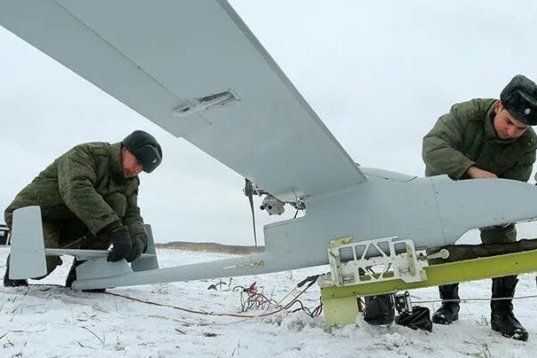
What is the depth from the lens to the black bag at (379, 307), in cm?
287.1
